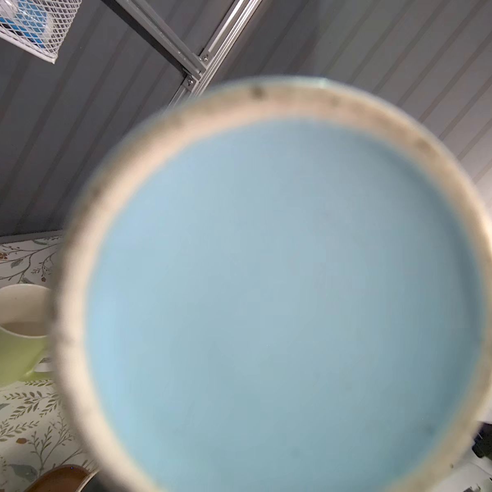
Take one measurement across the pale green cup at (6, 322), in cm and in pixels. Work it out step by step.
Actual size ≈ 11.6 cm
Opposite edges: (6, 286), (7, 385)
Size in the image = √((7 − 6)² + (385 − 286)²) = 99 px
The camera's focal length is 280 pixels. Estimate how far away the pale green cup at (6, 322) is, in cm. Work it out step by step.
Depth = focal length × actual size ÷ size in the image = 280 × 11.6 ÷ 99 = 32.8 cm
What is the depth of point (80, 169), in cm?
56.8
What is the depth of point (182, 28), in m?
0.542
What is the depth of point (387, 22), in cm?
58.1
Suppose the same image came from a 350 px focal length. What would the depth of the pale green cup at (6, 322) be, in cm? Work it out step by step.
Depth = focal length × actual size ÷ size in the image = 350 × 11.6 ÷ 99 = 41.0 cm
